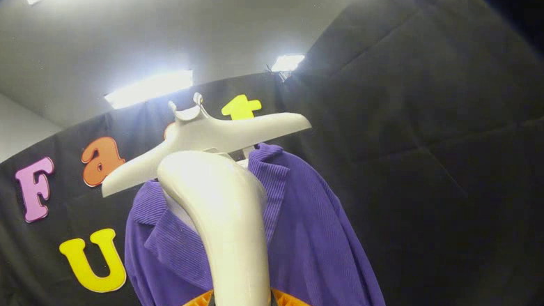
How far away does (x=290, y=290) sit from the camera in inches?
10.82

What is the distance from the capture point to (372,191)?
80.8cm

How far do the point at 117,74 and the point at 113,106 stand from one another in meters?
0.843

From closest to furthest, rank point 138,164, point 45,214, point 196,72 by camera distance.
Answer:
point 138,164, point 45,214, point 196,72

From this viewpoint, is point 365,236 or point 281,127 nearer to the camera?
point 281,127

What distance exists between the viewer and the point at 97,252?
651mm

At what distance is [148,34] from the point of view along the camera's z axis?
5.431 feet

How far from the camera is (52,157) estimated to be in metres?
0.704

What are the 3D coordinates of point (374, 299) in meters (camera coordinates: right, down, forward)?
(0.188, 0.268, 0.282)

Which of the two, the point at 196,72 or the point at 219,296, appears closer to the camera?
the point at 219,296

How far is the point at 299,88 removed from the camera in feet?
3.738

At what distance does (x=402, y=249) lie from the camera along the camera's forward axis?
66.6 cm

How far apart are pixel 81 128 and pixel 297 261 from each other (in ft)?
3.724

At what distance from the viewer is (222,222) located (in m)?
0.112

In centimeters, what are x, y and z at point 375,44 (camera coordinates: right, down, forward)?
(37.8, -46.0, 67.5)

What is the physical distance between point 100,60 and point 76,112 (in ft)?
3.719

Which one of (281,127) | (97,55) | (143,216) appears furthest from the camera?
(97,55)

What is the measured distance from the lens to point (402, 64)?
60.0 centimetres

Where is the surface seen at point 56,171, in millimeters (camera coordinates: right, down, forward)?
(-972, 41, 693)

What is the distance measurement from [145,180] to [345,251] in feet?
1.089

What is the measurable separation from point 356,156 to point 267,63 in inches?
115.02

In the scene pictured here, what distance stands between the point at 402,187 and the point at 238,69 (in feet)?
10.210
